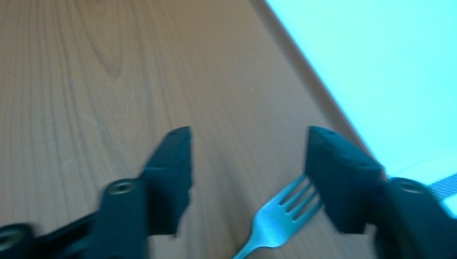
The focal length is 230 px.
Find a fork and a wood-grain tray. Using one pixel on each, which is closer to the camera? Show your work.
Fork: at (280, 213), depth ≈ 14.9 cm
Wood-grain tray: at (81, 81), depth ≈ 19.0 cm
Compare the depths: 14.9 < 19.0
Answer: fork
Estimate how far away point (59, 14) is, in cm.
22.4
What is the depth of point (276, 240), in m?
0.142
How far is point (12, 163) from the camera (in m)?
0.157
